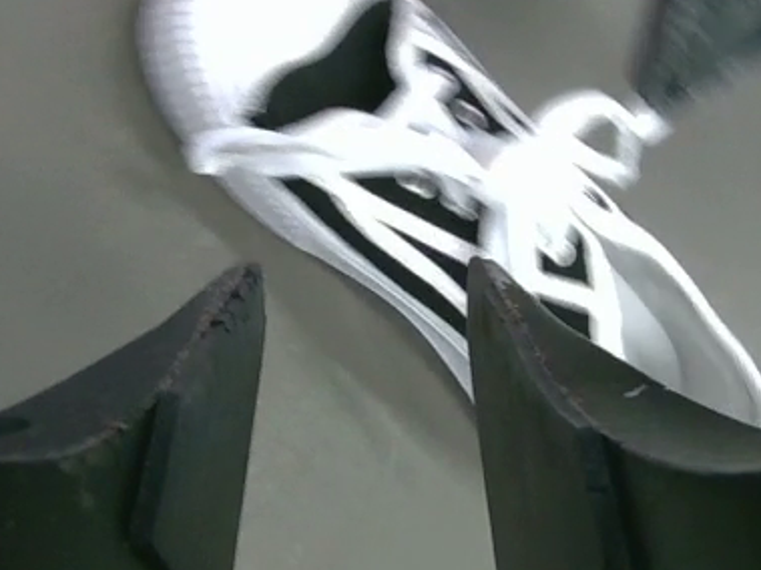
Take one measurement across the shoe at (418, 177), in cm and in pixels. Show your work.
Actual span ≈ 22.3 cm
Edges: (139, 27), (748, 355)
Apparent span = √((748 - 139)² + (355 - 27)²) = 692 px
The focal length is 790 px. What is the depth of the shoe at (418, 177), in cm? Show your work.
Depth = focal length × actual span / apparent span = 790 × 22.3 / 692 = 25.5 cm
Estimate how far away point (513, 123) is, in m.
0.265
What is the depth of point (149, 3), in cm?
26.5
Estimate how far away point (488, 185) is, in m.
0.225
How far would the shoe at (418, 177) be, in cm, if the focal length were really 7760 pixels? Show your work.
Depth = focal length × actual span / apparent span = 7760 × 22.3 / 692 = 250.1 cm
